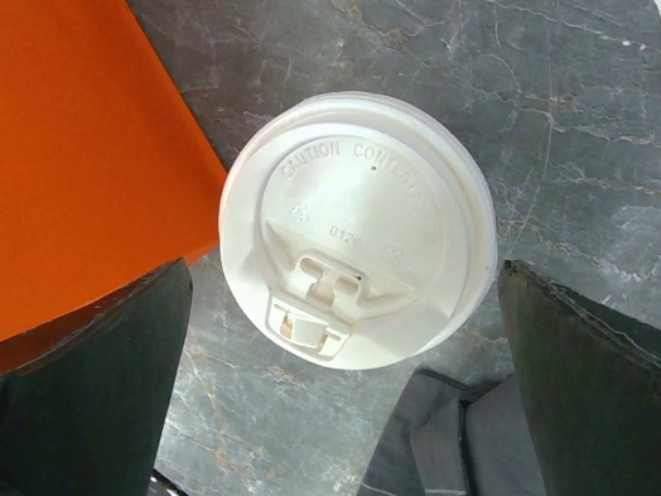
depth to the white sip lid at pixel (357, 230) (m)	0.164
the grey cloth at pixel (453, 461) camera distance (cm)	26.2
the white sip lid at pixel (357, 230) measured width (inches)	3.4
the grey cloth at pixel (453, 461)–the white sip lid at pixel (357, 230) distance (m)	0.159
